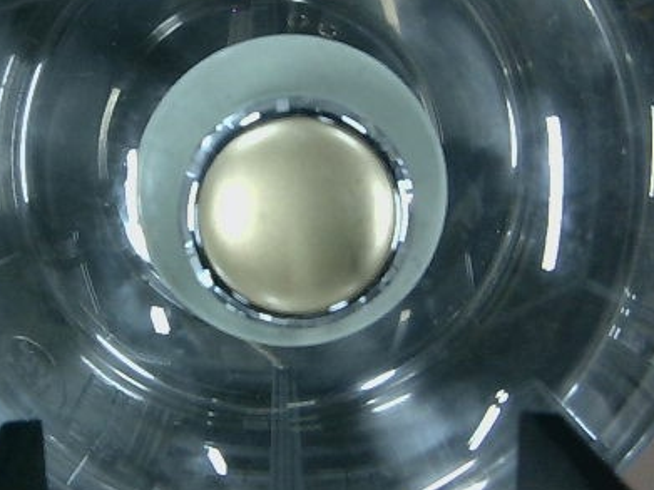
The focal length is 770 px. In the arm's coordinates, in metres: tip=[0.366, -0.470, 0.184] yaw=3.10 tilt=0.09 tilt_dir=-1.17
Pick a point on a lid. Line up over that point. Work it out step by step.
Lid: at (290, 94)
Going straight down, the gripper lands at: (263, 278)
Error right in the image: about 0.004 m
Error up in the image: about 0.070 m
Image right, in the arm's axes = (cos(yaw), sin(yaw)) = (cos(3.10), sin(3.10)) = (-0.999, 0.042)
Image up, in the arm's axes = (-sin(yaw), cos(yaw)) = (-0.042, -0.999)
Move = error right * image right + error up * image up = 0.004 * (-0.999, 0.042) + 0.070 * (-0.042, -0.999) = (-0.007, -0.070) m
Target = tip + move = (0.366, -0.470) + (-0.007, -0.070) = (0.359, -0.540) m
Distance to move = sqrt((-0.007)^2 + (-0.070)^2) = 0.070 m
Lined up already (within 0.02 m)? 0.070 >= 0.02, so no
